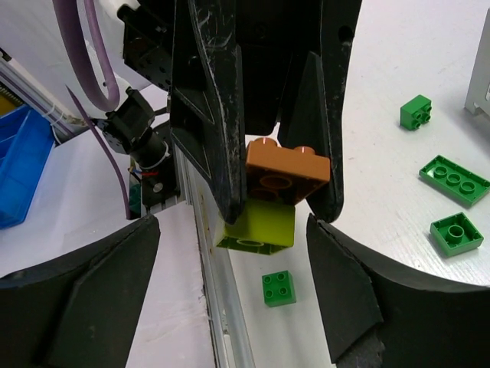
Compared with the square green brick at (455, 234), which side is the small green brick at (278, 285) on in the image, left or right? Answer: left
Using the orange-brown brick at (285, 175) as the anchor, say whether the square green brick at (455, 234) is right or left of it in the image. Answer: right
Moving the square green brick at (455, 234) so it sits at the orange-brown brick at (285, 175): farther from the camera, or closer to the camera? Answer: closer
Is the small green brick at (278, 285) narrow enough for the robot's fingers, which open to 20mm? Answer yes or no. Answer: no
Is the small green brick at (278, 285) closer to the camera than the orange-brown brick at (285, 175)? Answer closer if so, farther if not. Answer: farther
